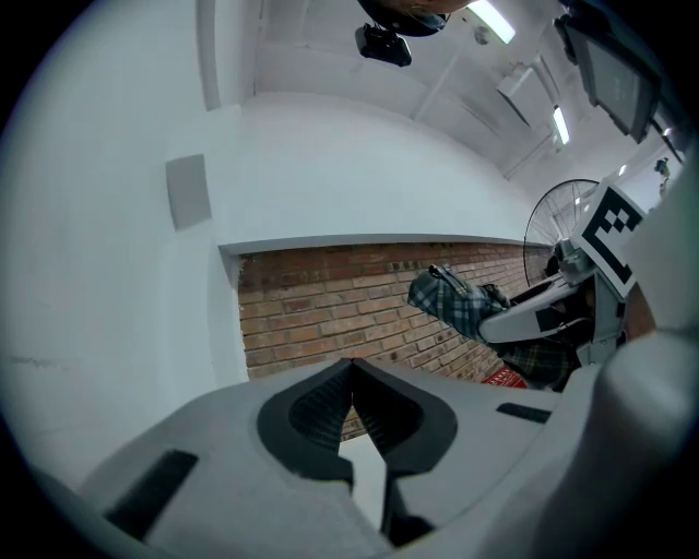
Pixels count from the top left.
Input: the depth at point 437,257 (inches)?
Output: 37.7 inches.
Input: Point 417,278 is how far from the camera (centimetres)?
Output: 20.7 centimetres.
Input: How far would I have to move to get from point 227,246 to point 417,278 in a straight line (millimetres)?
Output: 611 millimetres.
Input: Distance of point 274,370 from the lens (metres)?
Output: 0.540 metres.
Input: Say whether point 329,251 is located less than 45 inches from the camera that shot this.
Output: Yes.
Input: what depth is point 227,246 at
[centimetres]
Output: 50.0 centimetres.
